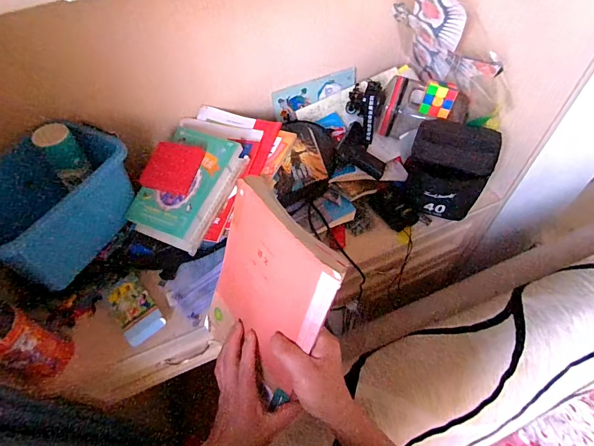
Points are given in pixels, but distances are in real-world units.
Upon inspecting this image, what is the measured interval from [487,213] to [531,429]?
1.719 feet

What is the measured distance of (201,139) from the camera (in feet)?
2.342

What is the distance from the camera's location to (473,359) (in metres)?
0.555

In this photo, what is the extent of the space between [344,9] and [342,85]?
154 mm

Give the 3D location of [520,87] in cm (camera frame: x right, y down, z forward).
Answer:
(39.0, -23.6, 62.2)

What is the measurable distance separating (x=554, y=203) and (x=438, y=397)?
656mm

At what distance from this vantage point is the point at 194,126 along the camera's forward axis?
2.476 ft

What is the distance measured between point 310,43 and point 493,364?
27.40 inches

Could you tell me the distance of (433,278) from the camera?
931 millimetres

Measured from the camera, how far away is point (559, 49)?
1.780 feet

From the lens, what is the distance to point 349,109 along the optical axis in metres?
0.829

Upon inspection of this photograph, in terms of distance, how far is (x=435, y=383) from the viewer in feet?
1.790

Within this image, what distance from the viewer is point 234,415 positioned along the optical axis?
41.5 centimetres

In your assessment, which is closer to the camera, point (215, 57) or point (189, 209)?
point (189, 209)

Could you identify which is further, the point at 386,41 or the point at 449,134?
the point at 386,41

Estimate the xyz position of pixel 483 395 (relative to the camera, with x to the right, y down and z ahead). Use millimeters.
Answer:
(289, 268, 554)

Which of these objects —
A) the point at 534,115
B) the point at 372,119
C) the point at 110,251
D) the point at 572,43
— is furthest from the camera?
the point at 372,119

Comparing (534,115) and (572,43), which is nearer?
(572,43)

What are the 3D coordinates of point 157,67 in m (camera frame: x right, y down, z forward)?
(-0.271, -0.301, 0.689)

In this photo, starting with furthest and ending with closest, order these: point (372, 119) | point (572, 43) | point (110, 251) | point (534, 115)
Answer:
point (372, 119) → point (110, 251) → point (534, 115) → point (572, 43)

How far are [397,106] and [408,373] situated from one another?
19.80 inches

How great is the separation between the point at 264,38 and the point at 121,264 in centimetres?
53.5

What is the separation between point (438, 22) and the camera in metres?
0.628
